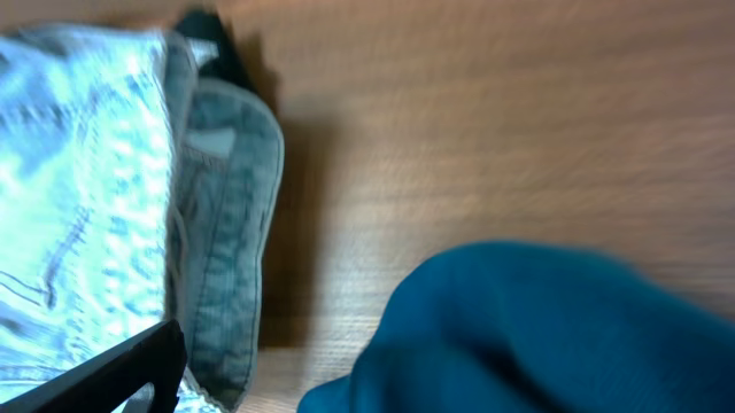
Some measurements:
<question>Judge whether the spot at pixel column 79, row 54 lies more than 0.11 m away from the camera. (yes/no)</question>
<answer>Yes</answer>
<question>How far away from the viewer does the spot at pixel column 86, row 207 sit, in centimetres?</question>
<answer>The depth is 20.1 cm.</answer>
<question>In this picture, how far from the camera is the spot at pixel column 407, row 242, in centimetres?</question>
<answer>I'd estimate 21.9 cm.</answer>
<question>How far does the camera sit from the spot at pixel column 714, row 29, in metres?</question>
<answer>Estimated at 0.188 m.</answer>
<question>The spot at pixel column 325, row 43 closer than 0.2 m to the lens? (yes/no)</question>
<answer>No</answer>
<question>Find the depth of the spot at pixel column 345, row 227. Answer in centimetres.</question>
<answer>It's about 23.4 cm away.</answer>
